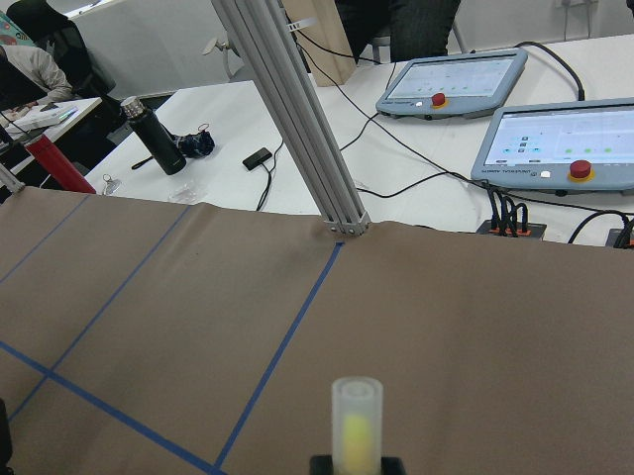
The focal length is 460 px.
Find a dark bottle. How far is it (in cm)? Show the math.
Pixel: (144, 123)
Endpoints: (127, 98), (177, 171)
Size in pixels = sqrt((177 - 127)**2 + (171 - 98)**2) = 88 px
Actual size ~ 23.2 cm
Distance = focal length * actual size / size in pixels = 460 * 23.2 / 88 = 121.3 cm
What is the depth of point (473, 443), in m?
0.445
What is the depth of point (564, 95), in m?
0.910
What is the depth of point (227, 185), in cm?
116.9
